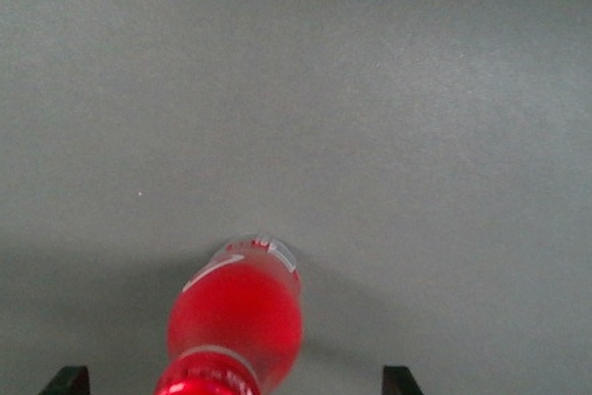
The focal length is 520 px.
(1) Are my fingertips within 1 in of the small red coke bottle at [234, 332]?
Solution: Yes.
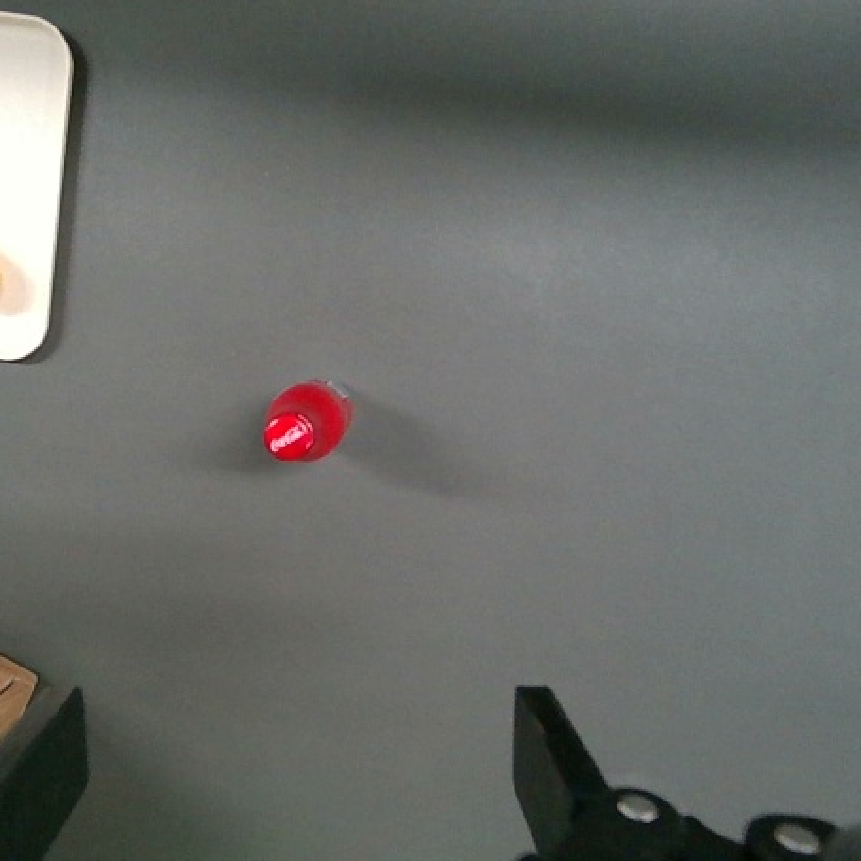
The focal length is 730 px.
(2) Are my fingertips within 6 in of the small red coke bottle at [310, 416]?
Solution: No.
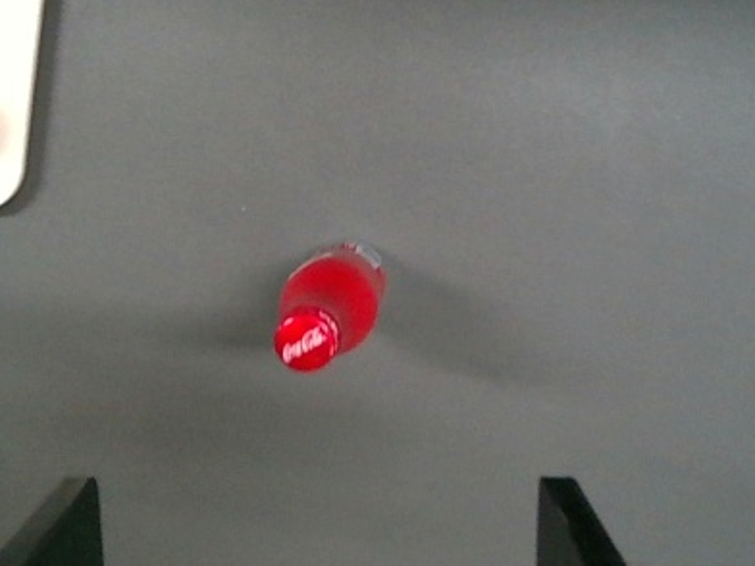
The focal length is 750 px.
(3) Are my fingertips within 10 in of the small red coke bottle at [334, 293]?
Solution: Yes.
